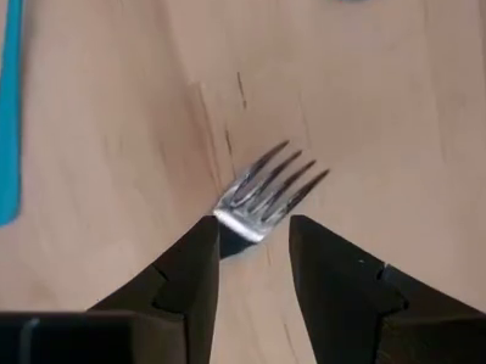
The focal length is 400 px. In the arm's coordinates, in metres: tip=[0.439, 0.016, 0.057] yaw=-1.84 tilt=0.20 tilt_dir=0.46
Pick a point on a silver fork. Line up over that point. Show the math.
Silver fork: pixel (253, 207)
Spot straight below the gripper: (268, 177)
Gap right in the picture ≈ -0.007 m
Gap up in the picture ≈ -0.013 m
Picture right, in the arm's axes = (cos(yaw), sin(yaw)) = (cos(-1.84), sin(-1.84)) = (-0.266, -0.964)
Picture up, in the arm's axes = (-sin(yaw), cos(yaw)) = (0.964, -0.266)
Move = gap right · picture right + gap up · picture up = -0.007 · (-0.266, -0.964) + (-0.013) · (0.964, -0.266) = (-0.011, 0.010) m
Target = tip + move = (0.439, 0.016) + (-0.011, 0.010) = (0.428, 0.026) m
Distance to move = √((-0.011)² + 0.010²) = 0.015 m
Lined up already (within 0.02 m)? 0.015 < 0.02, so yes
